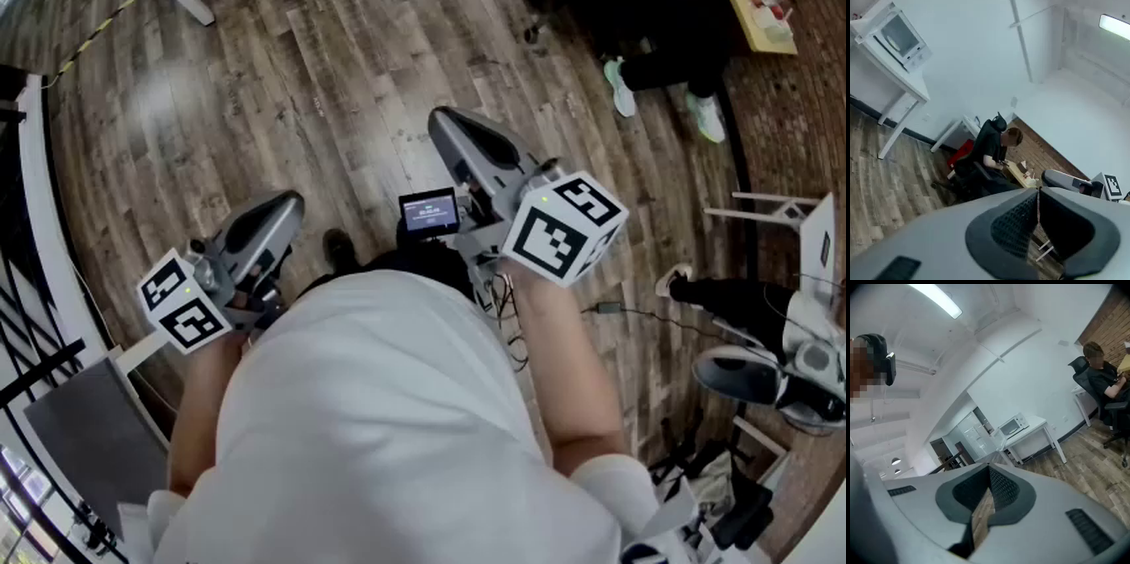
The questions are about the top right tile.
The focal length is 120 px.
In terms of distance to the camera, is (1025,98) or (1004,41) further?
(1025,98)

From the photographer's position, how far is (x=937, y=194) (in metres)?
1.518

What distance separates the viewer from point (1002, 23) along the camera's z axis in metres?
1.316

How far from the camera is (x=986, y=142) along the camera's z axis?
1.457 metres

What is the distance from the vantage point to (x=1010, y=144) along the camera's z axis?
1583mm

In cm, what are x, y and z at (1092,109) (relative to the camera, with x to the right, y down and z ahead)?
(193.4, -58.1, 183.1)

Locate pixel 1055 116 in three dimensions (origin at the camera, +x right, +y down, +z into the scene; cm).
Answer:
(123.5, -45.2, 214.6)

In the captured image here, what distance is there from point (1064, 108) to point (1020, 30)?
1631 mm

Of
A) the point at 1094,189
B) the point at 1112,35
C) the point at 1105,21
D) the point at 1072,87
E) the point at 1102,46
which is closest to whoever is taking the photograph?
the point at 1094,189

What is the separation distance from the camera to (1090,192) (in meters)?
0.197

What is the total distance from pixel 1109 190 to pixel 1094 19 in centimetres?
257.8

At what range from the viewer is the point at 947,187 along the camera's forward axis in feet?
5.092

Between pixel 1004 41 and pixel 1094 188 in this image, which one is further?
pixel 1004 41

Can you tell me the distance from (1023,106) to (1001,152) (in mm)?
1308

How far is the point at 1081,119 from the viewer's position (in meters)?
1.890

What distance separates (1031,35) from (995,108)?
1450mm

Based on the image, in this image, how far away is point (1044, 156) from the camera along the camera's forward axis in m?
2.182

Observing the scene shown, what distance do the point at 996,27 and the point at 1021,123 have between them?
181.6 cm

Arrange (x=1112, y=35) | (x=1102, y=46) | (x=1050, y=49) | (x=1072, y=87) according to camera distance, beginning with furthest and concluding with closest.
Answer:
(x=1072, y=87)
(x=1050, y=49)
(x=1102, y=46)
(x=1112, y=35)

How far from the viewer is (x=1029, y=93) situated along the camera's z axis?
8.380 feet

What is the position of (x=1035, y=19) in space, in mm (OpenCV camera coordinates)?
(526, -1840, 1345)

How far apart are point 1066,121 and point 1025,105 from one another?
0.933m

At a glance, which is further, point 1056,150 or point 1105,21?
point 1056,150
